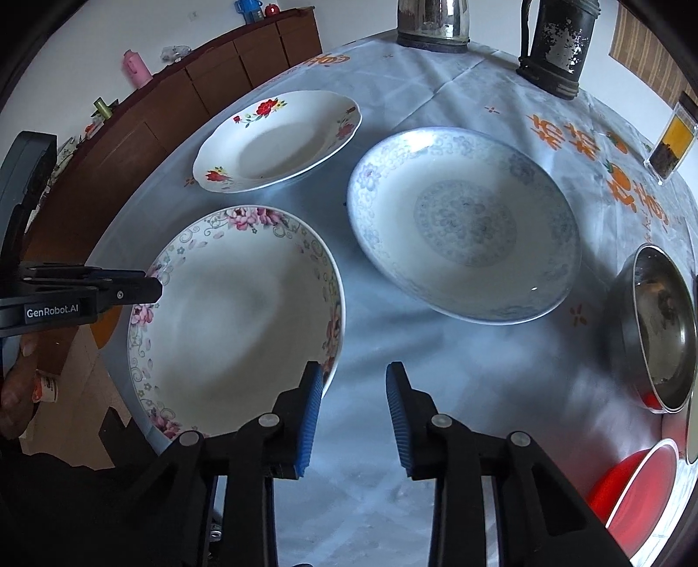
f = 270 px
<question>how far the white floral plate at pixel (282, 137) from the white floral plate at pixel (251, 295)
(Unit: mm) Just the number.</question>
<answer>191</answer>
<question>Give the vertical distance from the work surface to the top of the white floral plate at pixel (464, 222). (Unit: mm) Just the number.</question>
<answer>29</answer>
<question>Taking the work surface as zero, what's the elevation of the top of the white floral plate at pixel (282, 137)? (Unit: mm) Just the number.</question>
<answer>26</answer>
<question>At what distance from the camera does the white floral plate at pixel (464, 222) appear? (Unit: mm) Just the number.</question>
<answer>187</answer>
